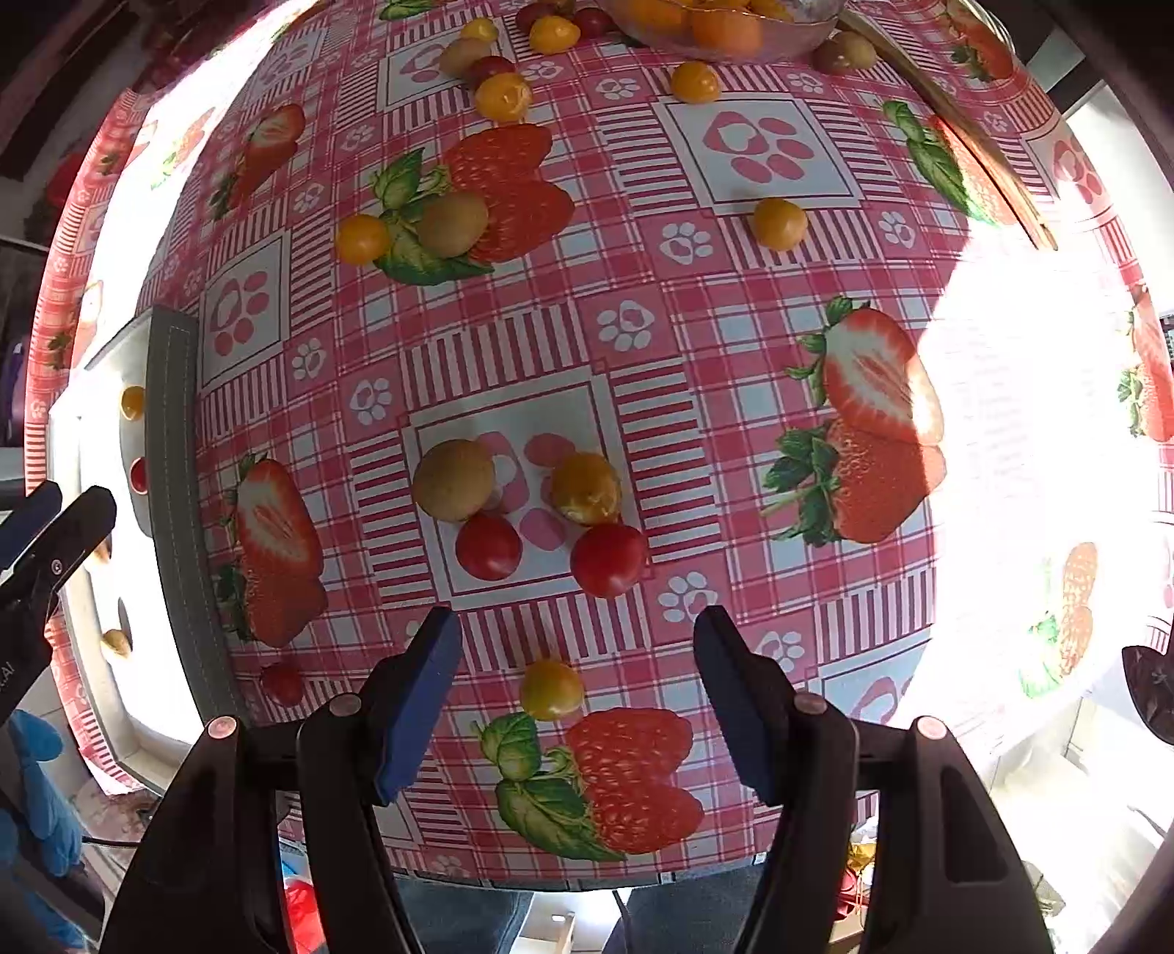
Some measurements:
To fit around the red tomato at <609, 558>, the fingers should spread 2 cm.
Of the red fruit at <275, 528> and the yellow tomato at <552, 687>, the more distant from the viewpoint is the red fruit.
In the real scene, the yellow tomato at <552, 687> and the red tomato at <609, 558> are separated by 5 cm, point to point.
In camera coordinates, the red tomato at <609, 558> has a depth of 13 cm.
